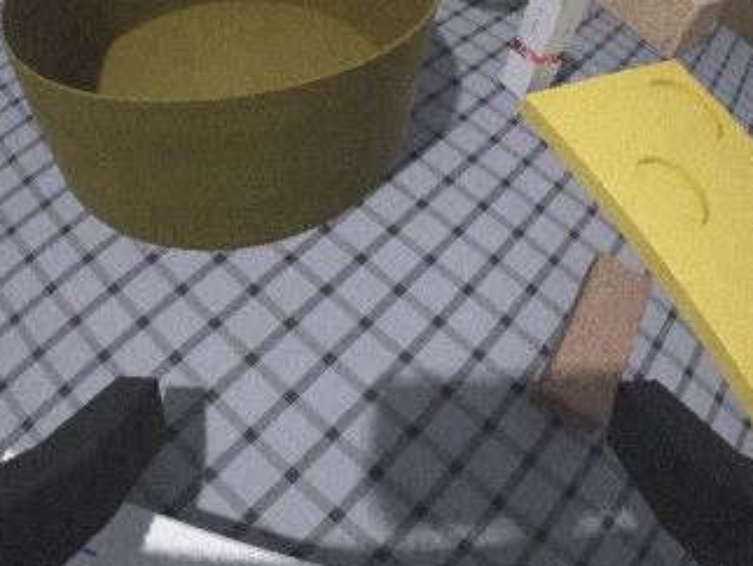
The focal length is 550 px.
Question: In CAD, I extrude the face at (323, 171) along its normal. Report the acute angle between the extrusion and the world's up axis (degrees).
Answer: About 89 deg

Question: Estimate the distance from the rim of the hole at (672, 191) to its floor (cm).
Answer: About 0.4 cm

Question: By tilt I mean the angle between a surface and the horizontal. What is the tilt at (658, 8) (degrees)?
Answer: About 90 deg

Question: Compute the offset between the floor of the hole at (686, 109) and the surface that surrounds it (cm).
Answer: About 0.4 cm

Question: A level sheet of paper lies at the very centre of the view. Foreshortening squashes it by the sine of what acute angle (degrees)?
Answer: About 60 deg

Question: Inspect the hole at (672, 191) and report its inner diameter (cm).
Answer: About 3.3 cm

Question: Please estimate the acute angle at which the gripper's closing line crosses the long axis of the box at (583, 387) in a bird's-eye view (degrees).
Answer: About 59 deg

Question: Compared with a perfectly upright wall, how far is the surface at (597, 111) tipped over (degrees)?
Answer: About 90 deg

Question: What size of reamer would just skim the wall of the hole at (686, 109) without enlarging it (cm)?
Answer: About 3.9 cm

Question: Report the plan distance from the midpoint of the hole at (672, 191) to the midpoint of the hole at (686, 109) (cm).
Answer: About 5.6 cm

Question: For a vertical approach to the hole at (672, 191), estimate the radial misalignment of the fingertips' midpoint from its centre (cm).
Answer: About 13.6 cm

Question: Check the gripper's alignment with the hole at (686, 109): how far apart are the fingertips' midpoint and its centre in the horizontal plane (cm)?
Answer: About 18.9 cm

